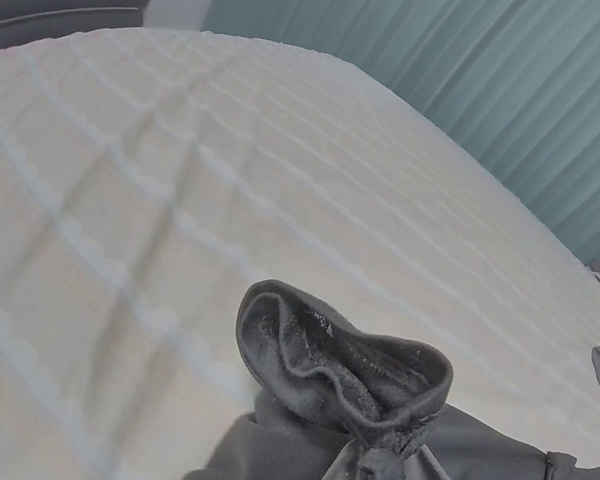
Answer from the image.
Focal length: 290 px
- how far away is the point at x=598, y=308 from the camera in this shot
- 24.3 inches
- Camera-to-point at x=575, y=97 range?
- 37.3 inches
- Between the point at x=136, y=307 and the point at x=233, y=235, which is nearer the lens?
- the point at x=136, y=307
- I'm wondering how far the point at x=575, y=97 is from the point at x=467, y=351.
- 60.8 inches
- is the point at x=526, y=405 more distant from the lens than the point at x=456, y=99
- no
- How far does the point at x=467, y=351 lie from the point of view of this shot?
- 9.9 inches
